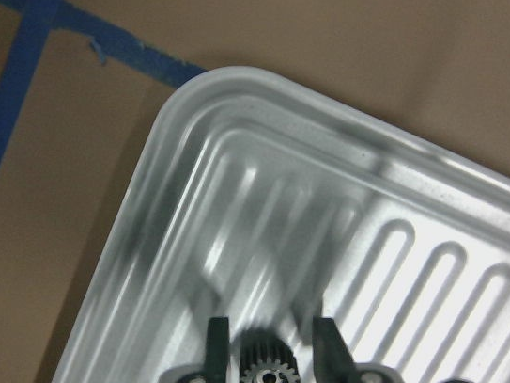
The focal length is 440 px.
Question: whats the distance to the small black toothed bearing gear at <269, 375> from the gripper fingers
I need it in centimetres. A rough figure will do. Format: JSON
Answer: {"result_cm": 1}

